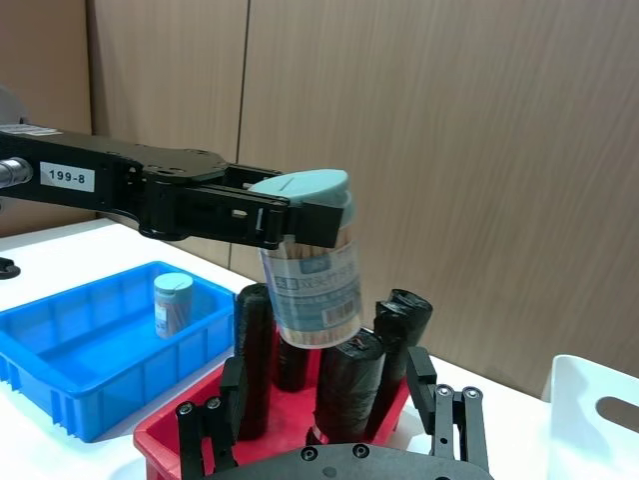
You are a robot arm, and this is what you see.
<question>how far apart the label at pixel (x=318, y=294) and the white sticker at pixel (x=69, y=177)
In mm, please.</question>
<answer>115</answer>
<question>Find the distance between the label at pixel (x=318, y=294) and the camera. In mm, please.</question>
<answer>184</answer>
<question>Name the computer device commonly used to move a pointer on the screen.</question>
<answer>A mouse</answer>
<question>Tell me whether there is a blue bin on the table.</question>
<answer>Yes, there is.</answer>
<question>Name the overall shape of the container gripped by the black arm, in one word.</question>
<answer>Cylindrical</answer>
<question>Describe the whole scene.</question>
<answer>A black robot arm holds a clear container with a pale teal lid above a red bin on a white table. The red bin holds several items wrapped in black plastic, and a blue bin to the left holds a smaller container. Behind the table is a wood-grain wall, and part of a white container is visible on the right.</answer>
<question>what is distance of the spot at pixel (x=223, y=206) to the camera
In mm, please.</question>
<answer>147</answer>
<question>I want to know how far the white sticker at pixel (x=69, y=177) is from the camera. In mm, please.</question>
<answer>155</answer>
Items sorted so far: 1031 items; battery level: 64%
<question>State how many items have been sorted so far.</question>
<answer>1031 items</answer>
